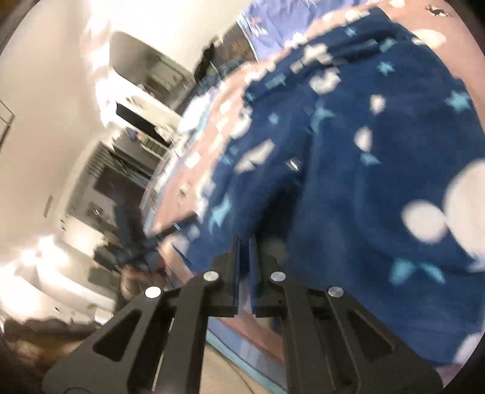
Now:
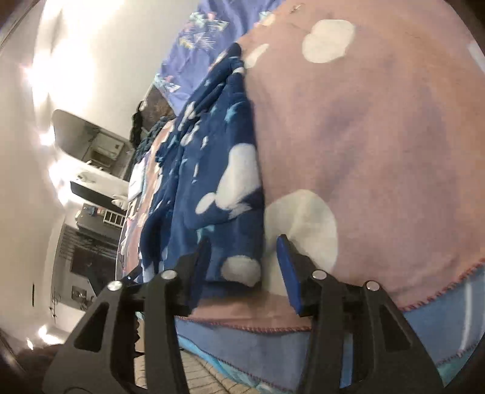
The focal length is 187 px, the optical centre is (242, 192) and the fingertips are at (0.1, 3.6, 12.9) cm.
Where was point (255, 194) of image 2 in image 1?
out of view
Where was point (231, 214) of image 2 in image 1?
[473, 265]
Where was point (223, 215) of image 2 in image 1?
[461, 264]
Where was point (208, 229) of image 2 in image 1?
[429, 272]
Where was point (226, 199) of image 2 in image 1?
[473, 240]
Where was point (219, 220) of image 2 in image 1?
[453, 265]
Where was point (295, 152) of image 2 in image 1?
out of view
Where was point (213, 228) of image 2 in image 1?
[440, 275]
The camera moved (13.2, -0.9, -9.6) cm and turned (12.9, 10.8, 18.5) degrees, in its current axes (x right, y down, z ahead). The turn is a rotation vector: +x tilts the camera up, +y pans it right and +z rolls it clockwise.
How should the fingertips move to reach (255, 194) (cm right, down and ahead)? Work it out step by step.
Same point in image 1: out of view, so can't triangulate
Estimated depth ≈ 14.0 cm
Right of the camera = (x - centre x) · depth / focal length = (255 - 242) · 14.0 / 187 = 1.0 cm
Down from the camera = (y - centre y) · depth / focal length = (194 - 192) · 14.0 / 187 = 0.1 cm
Offset = (right, down, depth) - fingertips = (1.0, 0.1, 14.0) - (0.1, 3.6, 12.9) = (0.9, -3.5, 1.1) cm
Between the fingers? no
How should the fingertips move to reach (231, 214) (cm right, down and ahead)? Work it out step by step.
Same point in image 1: (473, 265)
Lens distortion: too large to triangulate
Estimated depth ≈ 14.1 cm
Right of the camera = (x - centre x) · depth / focal length = (231 - 242) · 14.1 / 187 = -0.8 cm
Down from the camera = (y - centre y) · depth / focal length = (214 - 192) · 14.1 / 187 = 1.7 cm
Offset = (right, down, depth) - fingertips = (-0.8, 1.7, 14.1) - (0.1, 3.6, 12.9) = (-0.9, -1.9, 1.2) cm
Between the fingers? no
